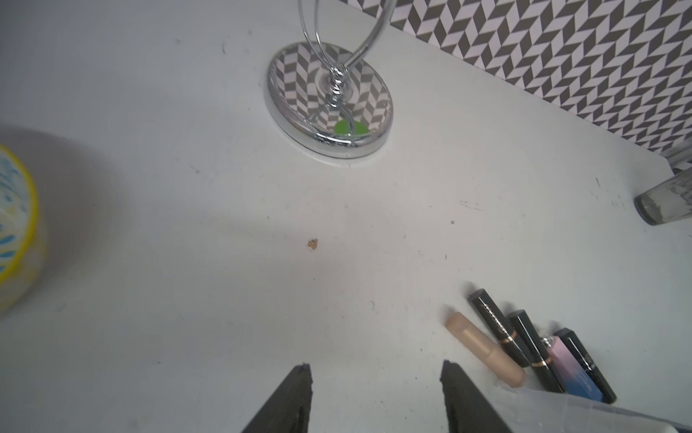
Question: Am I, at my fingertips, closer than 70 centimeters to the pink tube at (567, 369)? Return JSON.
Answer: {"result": true}

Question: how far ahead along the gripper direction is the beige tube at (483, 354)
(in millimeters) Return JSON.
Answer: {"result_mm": 98}

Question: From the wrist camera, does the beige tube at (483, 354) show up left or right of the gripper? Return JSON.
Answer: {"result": "right"}

